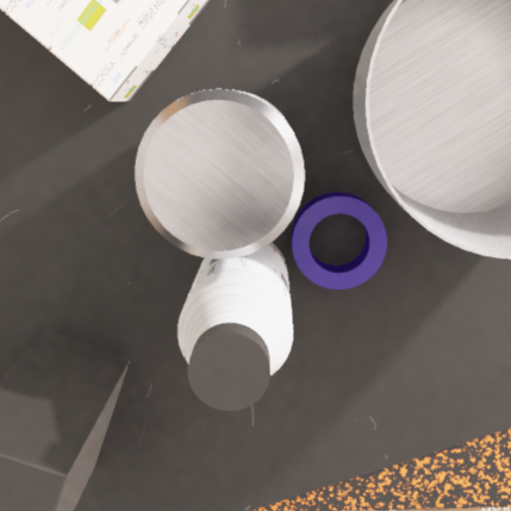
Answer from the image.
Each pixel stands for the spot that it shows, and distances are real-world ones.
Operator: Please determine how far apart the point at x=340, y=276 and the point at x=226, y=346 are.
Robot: 14.5 centimeters
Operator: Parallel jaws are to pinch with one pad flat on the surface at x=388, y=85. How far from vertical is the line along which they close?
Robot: 0 deg
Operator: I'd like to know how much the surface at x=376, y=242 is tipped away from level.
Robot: 0 deg
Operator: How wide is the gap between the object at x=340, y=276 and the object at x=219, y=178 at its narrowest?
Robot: 1.4 centimeters
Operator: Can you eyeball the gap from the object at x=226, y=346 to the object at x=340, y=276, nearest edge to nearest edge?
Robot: 0.6 centimeters
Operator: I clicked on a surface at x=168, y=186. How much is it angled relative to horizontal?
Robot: 0 deg
